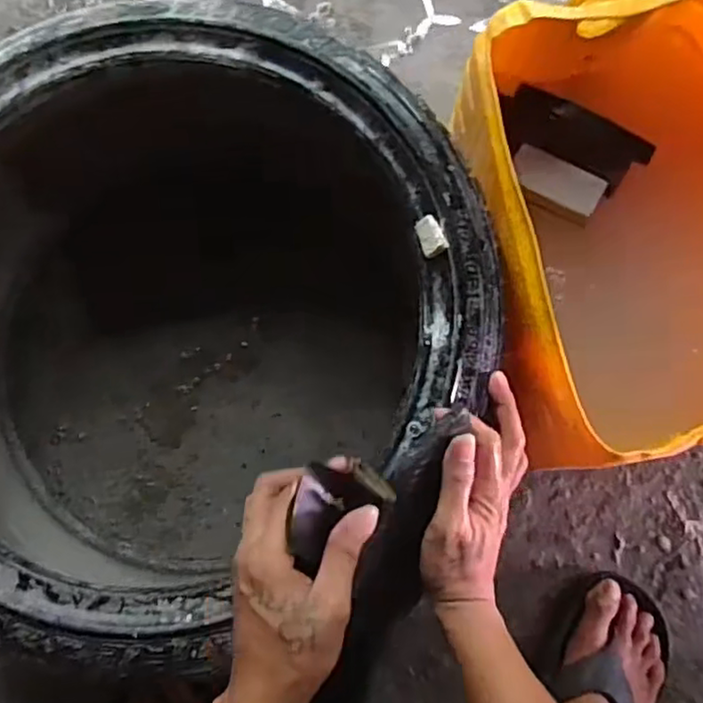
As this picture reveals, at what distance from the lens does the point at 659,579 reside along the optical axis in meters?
0.68

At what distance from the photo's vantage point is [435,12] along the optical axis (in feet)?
2.77

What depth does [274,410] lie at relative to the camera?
29.20 inches

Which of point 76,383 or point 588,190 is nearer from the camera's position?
point 588,190

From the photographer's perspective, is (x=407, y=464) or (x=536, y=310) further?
(x=536, y=310)

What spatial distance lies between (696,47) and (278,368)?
523mm

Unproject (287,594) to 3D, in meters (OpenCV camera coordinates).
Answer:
(-0.037, 0.141, 0.362)

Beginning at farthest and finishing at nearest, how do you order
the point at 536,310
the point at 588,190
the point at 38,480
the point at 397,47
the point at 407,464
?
the point at 397,47, the point at 38,480, the point at 588,190, the point at 536,310, the point at 407,464

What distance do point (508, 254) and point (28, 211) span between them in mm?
567

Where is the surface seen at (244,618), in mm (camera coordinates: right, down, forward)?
(-64, 158, 366)

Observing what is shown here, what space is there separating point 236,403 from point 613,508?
0.44m

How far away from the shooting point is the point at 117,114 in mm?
764

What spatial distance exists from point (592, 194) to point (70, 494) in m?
0.63

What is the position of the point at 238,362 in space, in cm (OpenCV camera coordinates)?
(-13.7, 1.4, 75.4)

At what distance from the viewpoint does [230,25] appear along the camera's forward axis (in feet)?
1.83

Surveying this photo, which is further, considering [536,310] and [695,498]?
[695,498]

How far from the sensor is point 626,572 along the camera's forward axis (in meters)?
0.69

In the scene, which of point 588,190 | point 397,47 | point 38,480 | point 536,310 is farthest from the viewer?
point 397,47

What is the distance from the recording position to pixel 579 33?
593mm

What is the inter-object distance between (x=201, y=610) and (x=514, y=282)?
1.199 ft

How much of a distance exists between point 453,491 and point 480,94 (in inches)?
13.34

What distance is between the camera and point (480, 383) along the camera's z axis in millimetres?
500

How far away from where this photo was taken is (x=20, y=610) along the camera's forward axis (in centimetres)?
46.8
